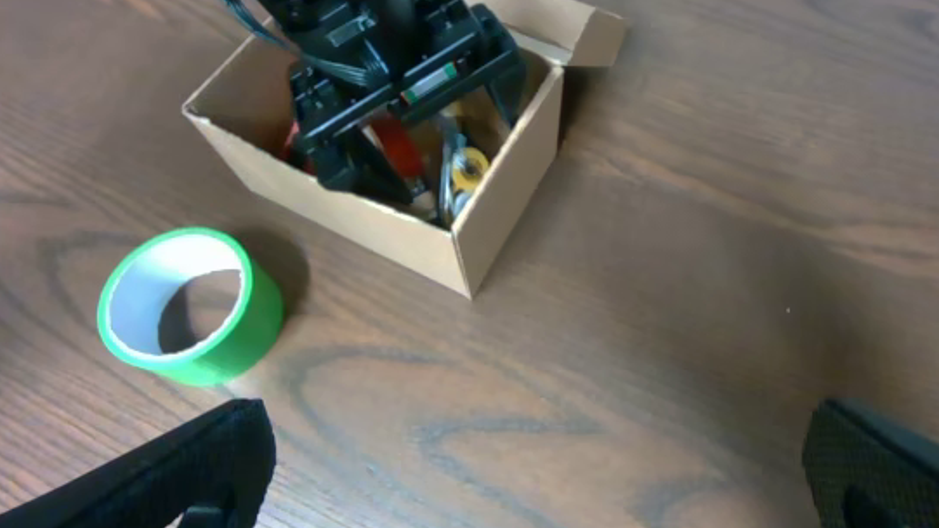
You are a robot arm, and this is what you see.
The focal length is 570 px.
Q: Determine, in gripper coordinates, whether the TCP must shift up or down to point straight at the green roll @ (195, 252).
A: down
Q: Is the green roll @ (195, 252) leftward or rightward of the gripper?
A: left
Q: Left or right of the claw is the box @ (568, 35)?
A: right
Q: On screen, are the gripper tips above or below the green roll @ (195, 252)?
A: below
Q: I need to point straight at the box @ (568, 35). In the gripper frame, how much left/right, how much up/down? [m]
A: right: 0.020 m / up: 0.037 m
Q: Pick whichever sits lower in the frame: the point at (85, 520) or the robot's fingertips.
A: the point at (85, 520)
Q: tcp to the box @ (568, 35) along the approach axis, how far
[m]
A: 0.322 m
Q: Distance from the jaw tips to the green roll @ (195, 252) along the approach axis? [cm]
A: 25.7 cm
